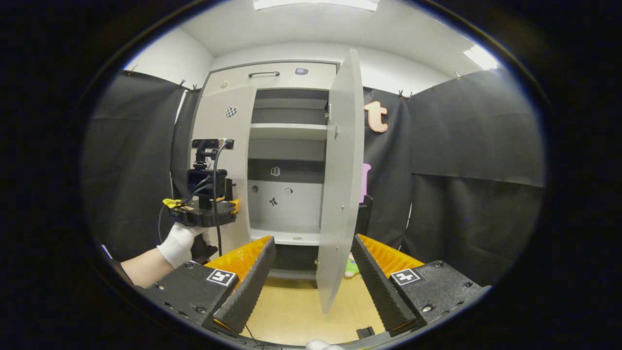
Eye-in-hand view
Q: Say how far the small toy at (351, 267) is from the surface at (291, 257).
A: 32.4 cm.
Q: how far apart the top drawer at (265, 74) and the surface at (419, 235)
A: 141.6 cm.
Q: Farther one, the top drawer at (265, 74) or the small toy at (351, 267)?
A: The small toy.
Q: I'd like to know the distance between the surface at (197, 174) and the surface at (340, 224).
A: 25.9 cm.
Q: Would you say the surface at (406, 228) is behind the surface at (317, 79), depth-wise, from the camera's view? (yes/no)
A: Yes.
Q: Checking: how far is the surface at (419, 235) from my camera right now?
A: 90.5 cm.
Q: What is the distance between the camera and the surface at (340, 224)?
A: 22.6 cm.
Q: Camera-to-surface at (258, 115) range?
A: 67.2 cm.
